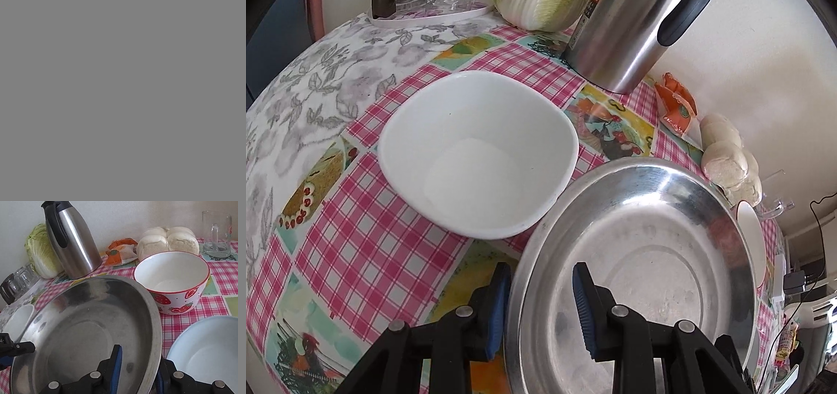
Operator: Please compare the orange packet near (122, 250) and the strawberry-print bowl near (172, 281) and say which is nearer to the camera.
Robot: the strawberry-print bowl
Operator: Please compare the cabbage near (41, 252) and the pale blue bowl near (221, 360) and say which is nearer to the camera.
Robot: the pale blue bowl
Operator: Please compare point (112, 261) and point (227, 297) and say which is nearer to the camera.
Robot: point (227, 297)
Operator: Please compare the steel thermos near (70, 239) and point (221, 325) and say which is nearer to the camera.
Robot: point (221, 325)
